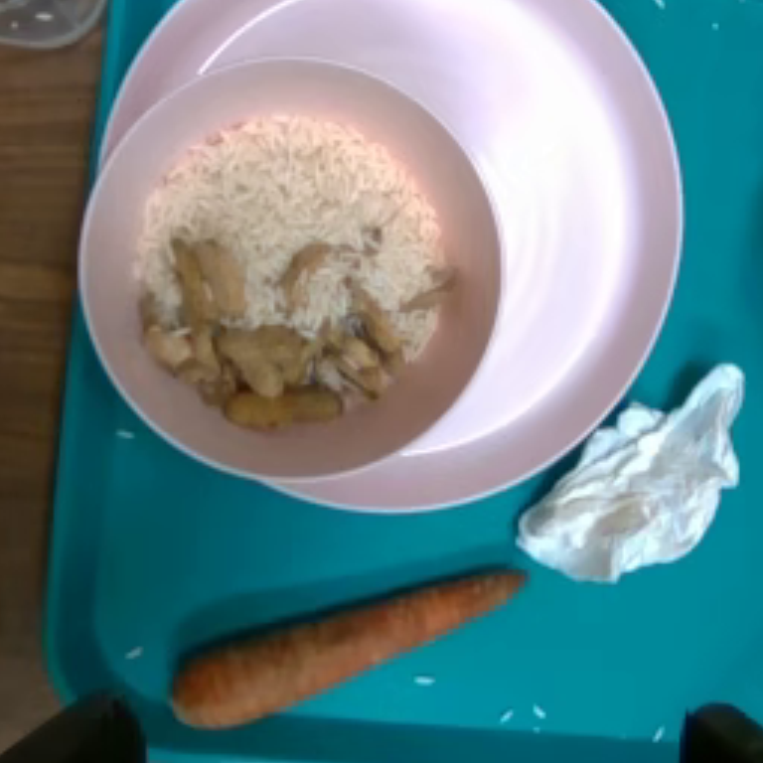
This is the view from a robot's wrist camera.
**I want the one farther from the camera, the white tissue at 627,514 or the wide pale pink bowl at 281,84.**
My answer is the white tissue.

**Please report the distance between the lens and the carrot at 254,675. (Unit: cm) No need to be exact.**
Somewhere near 32 cm.

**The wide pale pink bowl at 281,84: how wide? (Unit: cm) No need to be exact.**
Probably around 12 cm.

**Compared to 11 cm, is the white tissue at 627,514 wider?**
nope

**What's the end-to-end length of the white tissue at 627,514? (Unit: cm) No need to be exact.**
Looks like 9 cm.

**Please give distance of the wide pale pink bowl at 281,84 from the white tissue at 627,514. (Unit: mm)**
The distance is about 178 mm.

